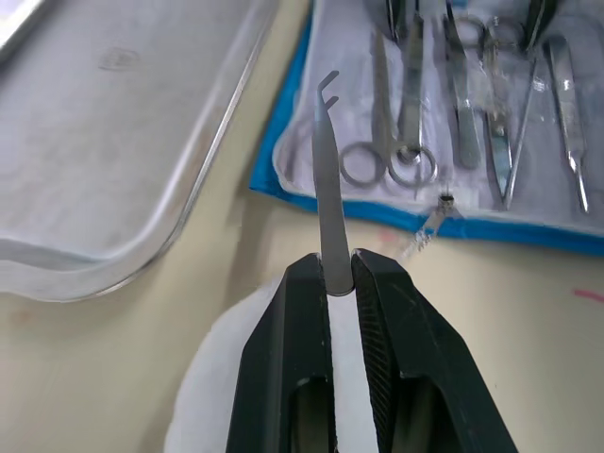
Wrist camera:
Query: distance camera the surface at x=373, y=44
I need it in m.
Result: 0.209 m
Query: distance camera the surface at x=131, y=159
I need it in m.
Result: 0.198 m
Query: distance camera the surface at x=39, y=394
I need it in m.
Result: 0.149 m
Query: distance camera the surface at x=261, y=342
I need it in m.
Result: 0.067 m
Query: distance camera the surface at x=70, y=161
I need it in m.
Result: 0.202 m
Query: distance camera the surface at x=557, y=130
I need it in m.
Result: 0.183 m
